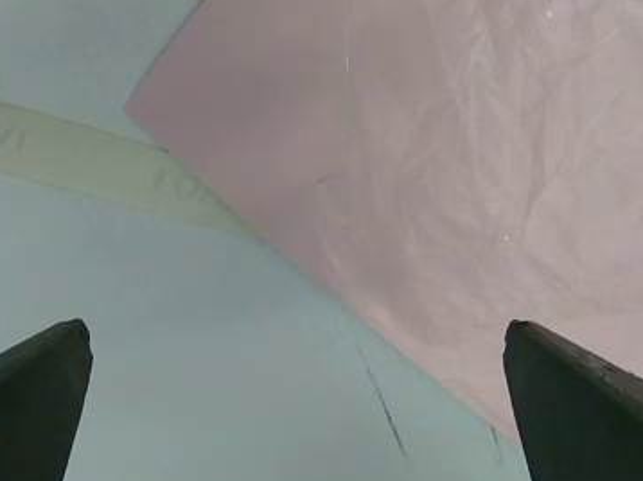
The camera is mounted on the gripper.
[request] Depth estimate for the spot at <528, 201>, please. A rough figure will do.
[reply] About 25 cm from the camera.
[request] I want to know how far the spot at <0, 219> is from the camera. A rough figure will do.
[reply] It's roughly 27 cm from the lens.
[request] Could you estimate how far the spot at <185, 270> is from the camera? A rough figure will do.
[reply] 27 cm or so.
